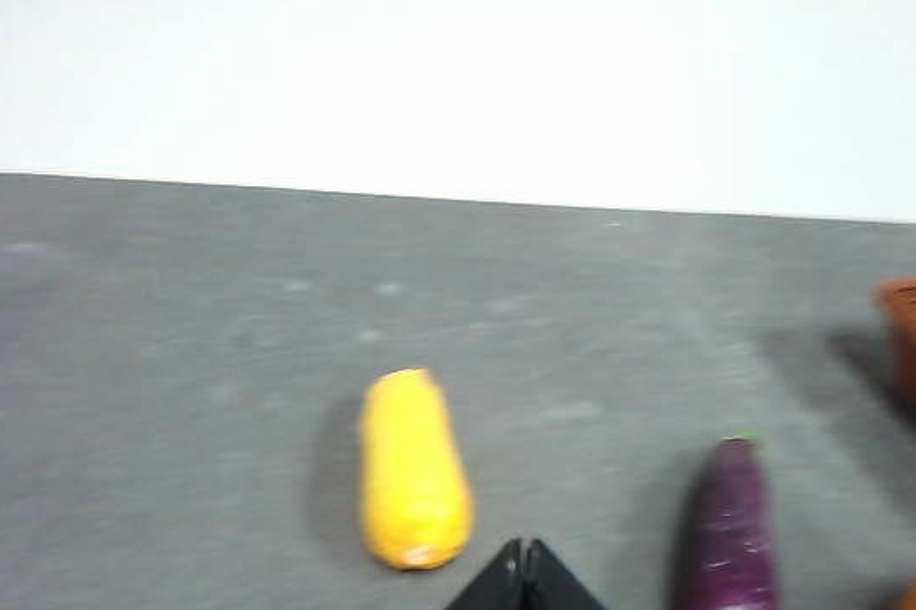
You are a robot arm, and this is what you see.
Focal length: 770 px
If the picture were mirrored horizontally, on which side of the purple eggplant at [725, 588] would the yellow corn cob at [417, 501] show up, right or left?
Right.

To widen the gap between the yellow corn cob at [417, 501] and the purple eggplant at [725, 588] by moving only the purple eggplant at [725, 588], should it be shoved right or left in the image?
Right.

